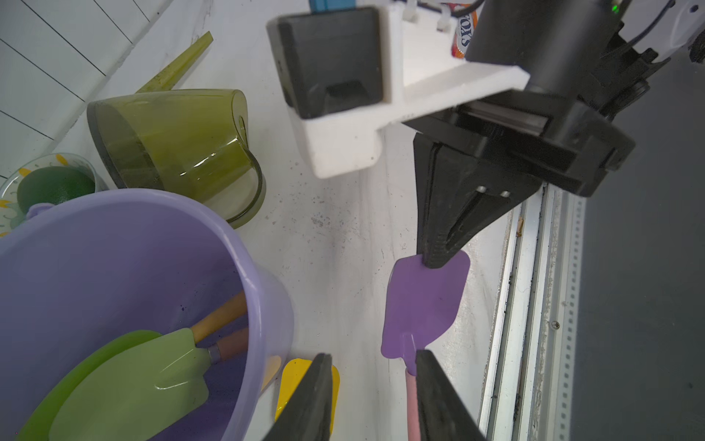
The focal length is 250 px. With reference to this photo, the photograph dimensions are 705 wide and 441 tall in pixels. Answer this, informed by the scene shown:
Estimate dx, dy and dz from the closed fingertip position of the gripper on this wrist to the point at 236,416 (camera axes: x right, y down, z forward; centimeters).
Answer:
(-7.5, 5.6, 4.8)

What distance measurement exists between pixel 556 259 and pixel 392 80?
1.312 feet

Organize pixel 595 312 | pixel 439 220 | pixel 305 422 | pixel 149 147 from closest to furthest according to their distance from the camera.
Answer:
pixel 305 422
pixel 439 220
pixel 149 147
pixel 595 312

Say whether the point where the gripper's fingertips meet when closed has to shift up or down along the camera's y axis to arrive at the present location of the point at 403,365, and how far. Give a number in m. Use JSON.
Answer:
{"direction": "down", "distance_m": 0.117}

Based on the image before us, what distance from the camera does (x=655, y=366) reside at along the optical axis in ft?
1.067

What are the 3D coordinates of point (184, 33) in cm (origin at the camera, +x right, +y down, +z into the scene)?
(-32.2, -31.2, 44.0)

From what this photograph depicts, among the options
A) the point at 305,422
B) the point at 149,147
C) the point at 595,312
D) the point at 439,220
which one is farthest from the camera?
the point at 595,312

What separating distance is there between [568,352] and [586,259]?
128 millimetres

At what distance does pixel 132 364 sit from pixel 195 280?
0.367 ft

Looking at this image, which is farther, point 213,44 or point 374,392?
point 213,44

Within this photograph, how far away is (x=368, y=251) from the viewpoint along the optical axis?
351mm

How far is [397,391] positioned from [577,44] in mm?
135

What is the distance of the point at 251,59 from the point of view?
0.432m

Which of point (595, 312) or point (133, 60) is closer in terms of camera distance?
point (595, 312)

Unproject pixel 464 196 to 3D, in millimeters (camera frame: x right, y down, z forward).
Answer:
(55, -13, 137)

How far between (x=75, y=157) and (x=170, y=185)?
0.150m

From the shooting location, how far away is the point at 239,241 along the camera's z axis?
0.557 feet

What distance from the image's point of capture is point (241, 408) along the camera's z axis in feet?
0.474

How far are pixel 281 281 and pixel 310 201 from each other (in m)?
0.114

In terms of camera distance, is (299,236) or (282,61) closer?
(282,61)

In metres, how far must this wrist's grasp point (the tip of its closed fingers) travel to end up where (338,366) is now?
0.246

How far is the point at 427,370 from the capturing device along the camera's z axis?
76 mm

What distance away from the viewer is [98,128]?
0.852 feet

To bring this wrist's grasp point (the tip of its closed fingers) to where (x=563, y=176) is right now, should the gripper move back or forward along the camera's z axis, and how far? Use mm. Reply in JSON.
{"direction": "forward", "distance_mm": 24}

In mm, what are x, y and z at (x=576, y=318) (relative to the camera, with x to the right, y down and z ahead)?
(289, 124, 339)

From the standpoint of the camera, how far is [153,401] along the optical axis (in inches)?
8.42

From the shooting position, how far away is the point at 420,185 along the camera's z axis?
0.504 ft
